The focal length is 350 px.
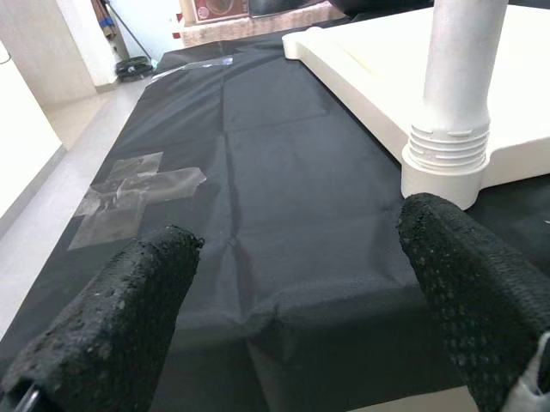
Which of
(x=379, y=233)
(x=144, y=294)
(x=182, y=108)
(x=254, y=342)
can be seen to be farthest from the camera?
(x=182, y=108)

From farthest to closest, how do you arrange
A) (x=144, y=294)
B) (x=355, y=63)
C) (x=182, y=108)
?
(x=182, y=108) → (x=355, y=63) → (x=144, y=294)

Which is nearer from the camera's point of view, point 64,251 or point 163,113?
point 64,251

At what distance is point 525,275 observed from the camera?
0.204ft

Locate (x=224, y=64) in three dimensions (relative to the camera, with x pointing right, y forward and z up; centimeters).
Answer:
(-8.9, 60.5, 23.6)

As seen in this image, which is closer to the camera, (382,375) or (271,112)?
(382,375)

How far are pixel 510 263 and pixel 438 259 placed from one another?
0.68 inches

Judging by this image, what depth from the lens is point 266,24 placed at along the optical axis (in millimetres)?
1041

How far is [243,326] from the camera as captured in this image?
0.182 meters

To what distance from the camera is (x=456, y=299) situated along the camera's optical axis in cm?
7.4

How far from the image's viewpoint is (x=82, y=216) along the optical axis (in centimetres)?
28.7

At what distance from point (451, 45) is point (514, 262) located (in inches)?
5.71

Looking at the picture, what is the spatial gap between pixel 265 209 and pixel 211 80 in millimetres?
354

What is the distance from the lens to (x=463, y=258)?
7.2cm

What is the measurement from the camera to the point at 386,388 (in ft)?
0.658

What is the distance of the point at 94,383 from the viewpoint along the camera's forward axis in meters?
0.055

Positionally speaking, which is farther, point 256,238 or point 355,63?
point 355,63

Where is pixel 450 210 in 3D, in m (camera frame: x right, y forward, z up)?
(0.043, 0.086, -0.002)

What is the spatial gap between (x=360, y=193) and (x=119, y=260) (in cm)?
20.8

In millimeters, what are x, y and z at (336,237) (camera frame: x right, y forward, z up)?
(38, 224, -22)

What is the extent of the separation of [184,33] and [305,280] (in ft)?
3.369

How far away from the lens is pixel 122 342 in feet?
0.199

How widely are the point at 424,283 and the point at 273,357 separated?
119 mm
